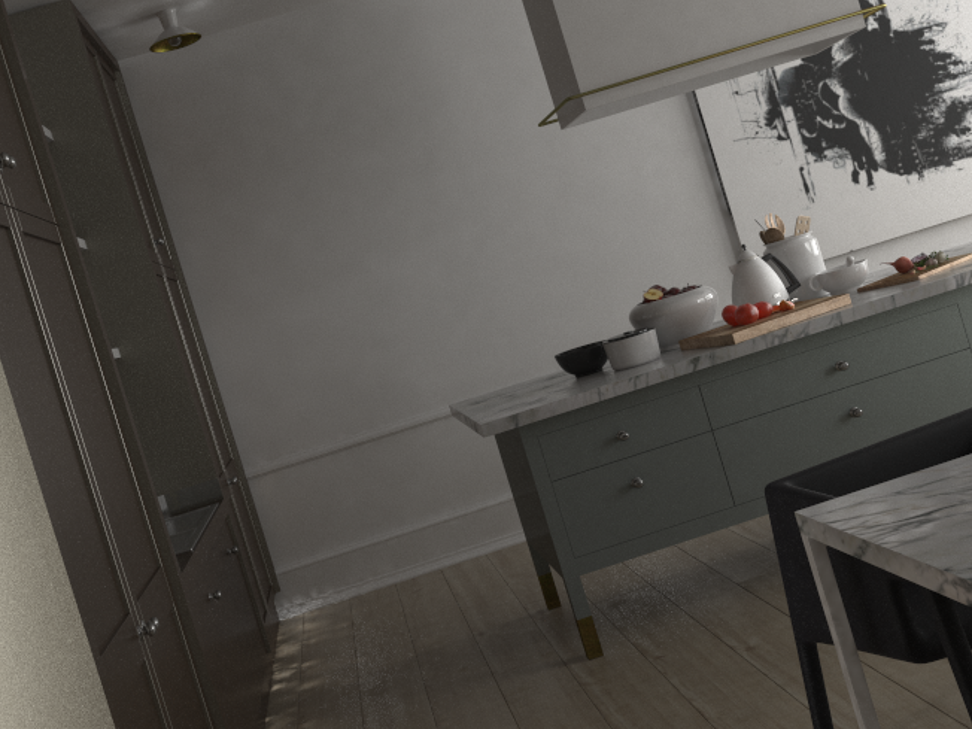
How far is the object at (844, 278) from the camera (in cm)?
409.5
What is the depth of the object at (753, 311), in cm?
377.0
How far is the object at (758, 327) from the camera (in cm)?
378.6
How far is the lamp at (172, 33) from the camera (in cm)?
487.5
